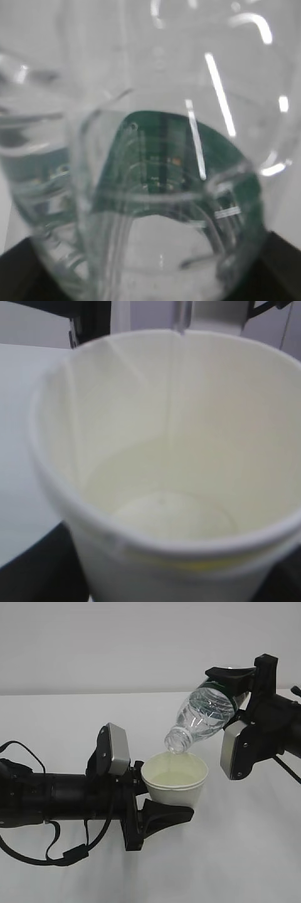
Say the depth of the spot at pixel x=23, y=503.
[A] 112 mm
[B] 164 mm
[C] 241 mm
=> C
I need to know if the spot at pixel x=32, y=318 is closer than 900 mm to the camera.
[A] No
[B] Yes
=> B
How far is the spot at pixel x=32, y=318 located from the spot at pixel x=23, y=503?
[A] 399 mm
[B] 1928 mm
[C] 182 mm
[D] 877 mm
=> A
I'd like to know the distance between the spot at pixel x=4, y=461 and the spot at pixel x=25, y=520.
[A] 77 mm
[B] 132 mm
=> A
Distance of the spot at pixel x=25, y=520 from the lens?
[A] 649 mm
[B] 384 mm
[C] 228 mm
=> C
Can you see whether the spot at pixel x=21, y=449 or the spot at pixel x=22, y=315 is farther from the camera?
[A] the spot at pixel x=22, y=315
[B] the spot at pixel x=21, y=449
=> A
